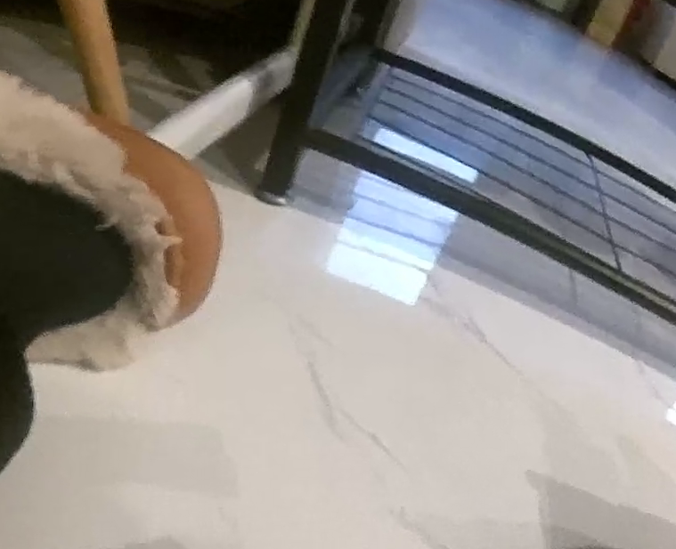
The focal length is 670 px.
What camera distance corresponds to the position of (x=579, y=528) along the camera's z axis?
11.86 inches

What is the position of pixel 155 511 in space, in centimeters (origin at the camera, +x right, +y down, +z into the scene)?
(-7.0, 9.0, 23.5)

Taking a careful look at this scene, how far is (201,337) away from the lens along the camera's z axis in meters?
0.32

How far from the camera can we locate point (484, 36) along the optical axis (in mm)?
1451

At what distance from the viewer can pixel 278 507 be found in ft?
0.84

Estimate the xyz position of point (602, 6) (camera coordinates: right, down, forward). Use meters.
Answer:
(1.184, -1.252, 2.647)

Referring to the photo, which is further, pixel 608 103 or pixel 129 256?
pixel 608 103

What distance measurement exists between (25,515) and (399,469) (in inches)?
6.53

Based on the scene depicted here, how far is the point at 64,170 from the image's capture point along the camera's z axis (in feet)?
0.82

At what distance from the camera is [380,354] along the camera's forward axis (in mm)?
356

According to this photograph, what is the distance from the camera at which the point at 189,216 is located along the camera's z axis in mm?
275

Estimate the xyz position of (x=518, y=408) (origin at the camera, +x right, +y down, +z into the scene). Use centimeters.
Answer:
(10.3, 7.3, 36.0)

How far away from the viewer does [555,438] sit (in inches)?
13.81

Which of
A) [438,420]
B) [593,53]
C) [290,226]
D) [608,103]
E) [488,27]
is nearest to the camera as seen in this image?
[438,420]

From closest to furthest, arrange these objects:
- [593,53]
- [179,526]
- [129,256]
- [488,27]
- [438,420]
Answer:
[179,526]
[129,256]
[438,420]
[488,27]
[593,53]

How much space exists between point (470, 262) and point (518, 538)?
0.23m

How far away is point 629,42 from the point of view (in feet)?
8.69

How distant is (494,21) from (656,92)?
678 millimetres

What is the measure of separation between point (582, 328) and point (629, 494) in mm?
151

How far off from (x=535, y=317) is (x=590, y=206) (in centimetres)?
28.7

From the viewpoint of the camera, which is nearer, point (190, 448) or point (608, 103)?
point (190, 448)

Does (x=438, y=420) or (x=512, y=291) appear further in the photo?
(x=512, y=291)

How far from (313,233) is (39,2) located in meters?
0.47
